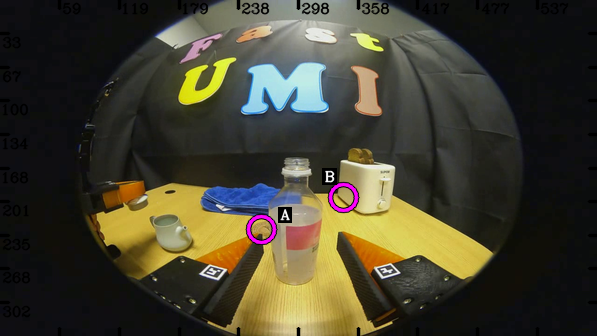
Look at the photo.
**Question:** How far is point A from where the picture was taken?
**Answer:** 262 mm

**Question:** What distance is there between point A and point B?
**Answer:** 270 mm

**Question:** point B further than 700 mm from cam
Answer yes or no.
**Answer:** No

